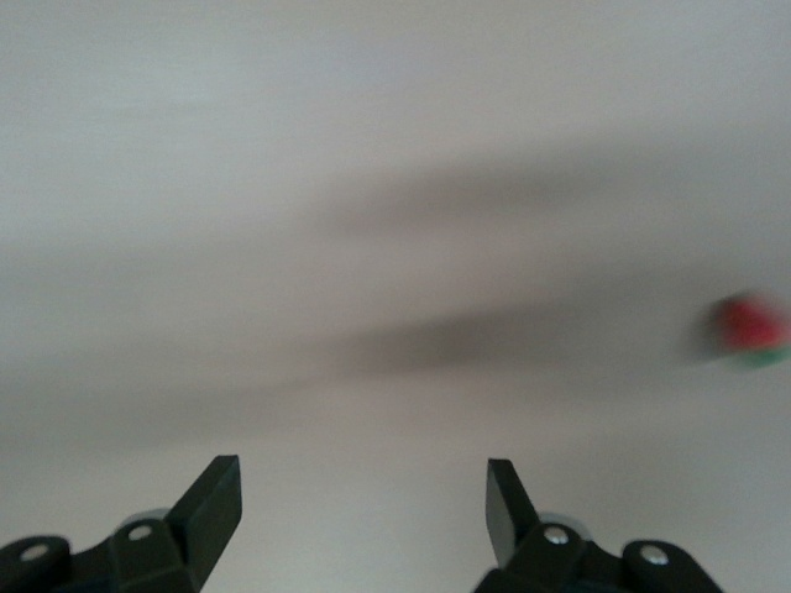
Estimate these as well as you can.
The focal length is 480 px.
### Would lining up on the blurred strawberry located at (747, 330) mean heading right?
yep

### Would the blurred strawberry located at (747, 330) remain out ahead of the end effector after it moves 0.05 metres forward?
yep

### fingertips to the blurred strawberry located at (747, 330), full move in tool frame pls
0.198 metres right, 0.032 metres up and 0.092 metres forward

